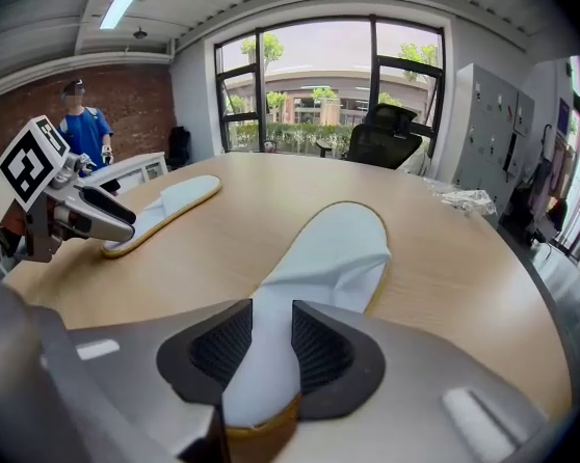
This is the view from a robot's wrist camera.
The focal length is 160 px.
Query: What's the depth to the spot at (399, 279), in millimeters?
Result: 141 mm
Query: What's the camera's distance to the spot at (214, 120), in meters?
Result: 2.139 m
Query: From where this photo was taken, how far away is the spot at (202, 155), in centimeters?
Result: 250.8 cm
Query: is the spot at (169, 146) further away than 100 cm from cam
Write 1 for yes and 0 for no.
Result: 1
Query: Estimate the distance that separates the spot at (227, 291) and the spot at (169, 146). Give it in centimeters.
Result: 363.4 cm
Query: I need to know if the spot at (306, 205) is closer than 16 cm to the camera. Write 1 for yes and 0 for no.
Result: 0
